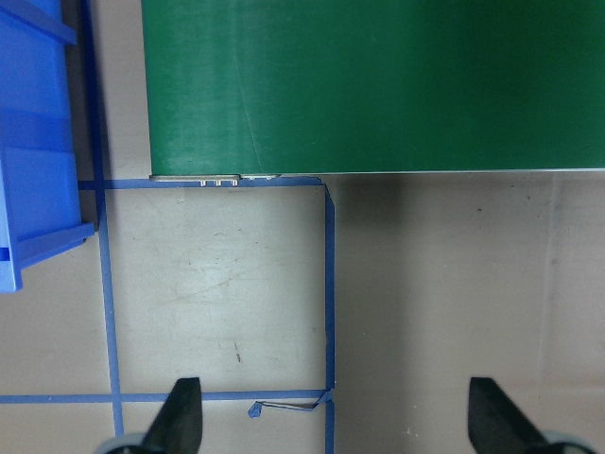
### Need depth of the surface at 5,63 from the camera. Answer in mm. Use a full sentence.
From the viewpoint of this photo, the surface at 5,63 is 338mm away.

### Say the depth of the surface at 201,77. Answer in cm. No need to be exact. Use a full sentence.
The distance between the lens and the surface at 201,77 is 37cm.

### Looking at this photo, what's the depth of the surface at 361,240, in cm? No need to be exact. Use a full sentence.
The surface at 361,240 lies at roughly 47cm from the camera.

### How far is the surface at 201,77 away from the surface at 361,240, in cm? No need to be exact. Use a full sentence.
Taking depth into account, the surface at 201,77 and the surface at 361,240 are 23cm apart.

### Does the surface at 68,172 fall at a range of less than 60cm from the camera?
Yes

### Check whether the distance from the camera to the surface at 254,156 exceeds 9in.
Yes

